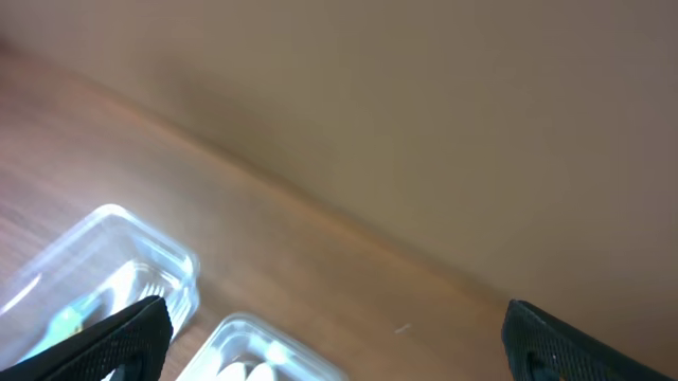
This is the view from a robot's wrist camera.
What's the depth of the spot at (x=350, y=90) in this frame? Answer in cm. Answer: ~35.7cm
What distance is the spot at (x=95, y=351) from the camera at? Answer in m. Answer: ~0.067m
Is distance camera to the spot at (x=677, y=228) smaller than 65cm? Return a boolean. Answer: True
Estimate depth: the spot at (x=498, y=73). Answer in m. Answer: ~0.274m
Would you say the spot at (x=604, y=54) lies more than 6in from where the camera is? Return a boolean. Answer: True
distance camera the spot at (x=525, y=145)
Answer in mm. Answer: ~307mm
